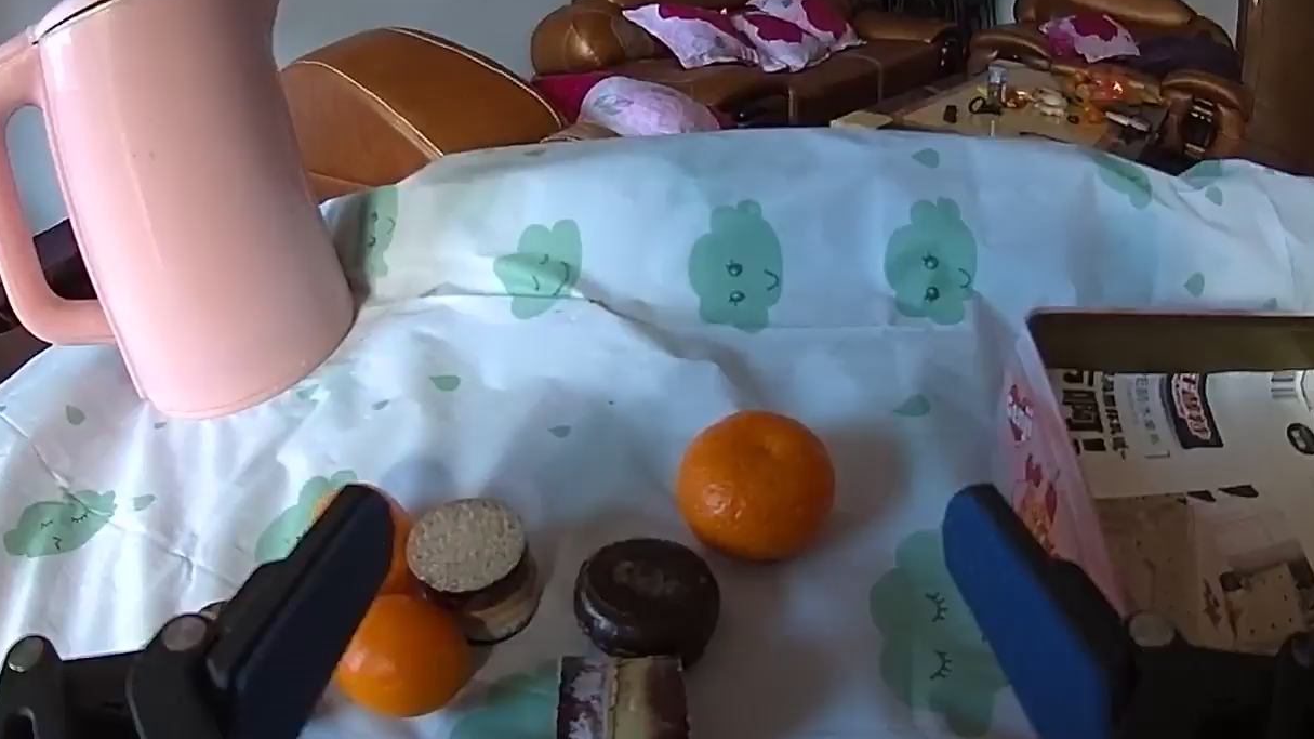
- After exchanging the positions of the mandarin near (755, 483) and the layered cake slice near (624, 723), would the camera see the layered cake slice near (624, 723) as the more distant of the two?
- Yes.
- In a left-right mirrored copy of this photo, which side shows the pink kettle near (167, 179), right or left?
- Right.
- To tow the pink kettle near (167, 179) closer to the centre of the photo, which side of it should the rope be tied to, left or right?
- Right.
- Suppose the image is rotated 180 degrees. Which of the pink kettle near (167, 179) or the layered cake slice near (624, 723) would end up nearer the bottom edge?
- The pink kettle.
